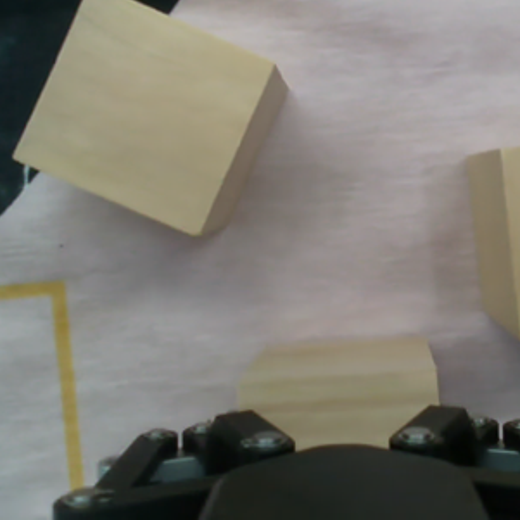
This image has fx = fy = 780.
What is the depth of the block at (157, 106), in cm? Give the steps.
Physical span ≈ 5.7 cm
Endpoints: (116, 202), (192, 28)
Apparent span = sqrt((192 - 116)^2 + (202 - 28)^2) = 190 px
Depth = focal length * physical span / apparent span = 780 * 5.7 / 190 = 23.4 cm
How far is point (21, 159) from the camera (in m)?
0.235
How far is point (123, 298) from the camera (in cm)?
29.4
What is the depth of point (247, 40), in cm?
29.2
